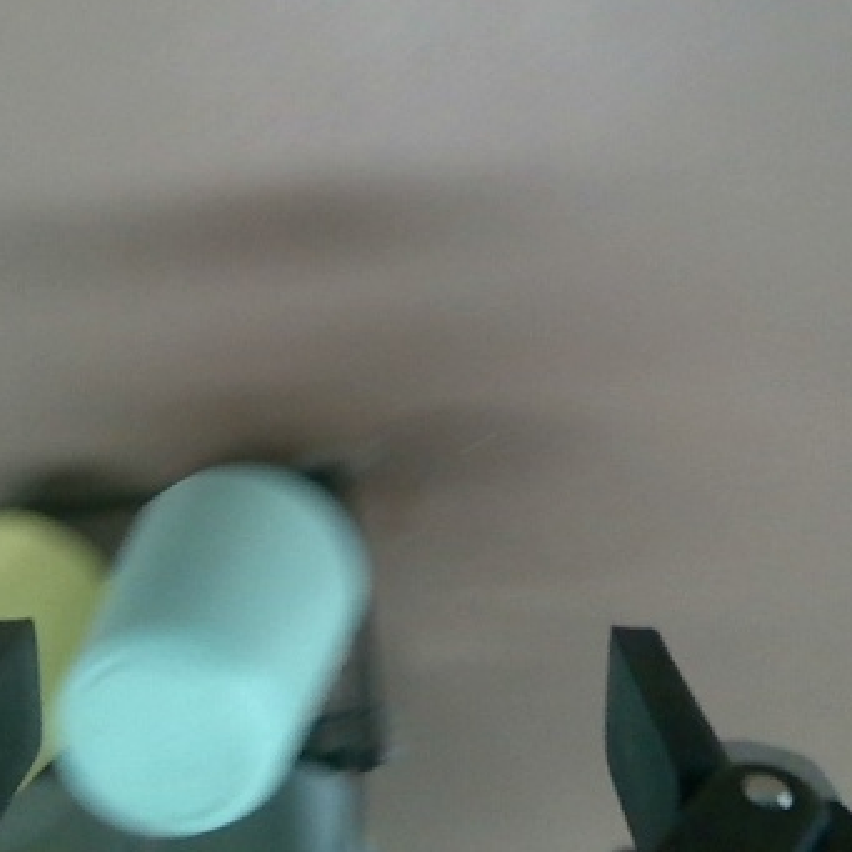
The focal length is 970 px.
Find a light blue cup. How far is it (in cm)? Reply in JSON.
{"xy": [203, 673], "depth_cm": 23.1}
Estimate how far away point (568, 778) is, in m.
0.418
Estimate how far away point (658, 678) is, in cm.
12.9
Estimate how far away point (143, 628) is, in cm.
23.7
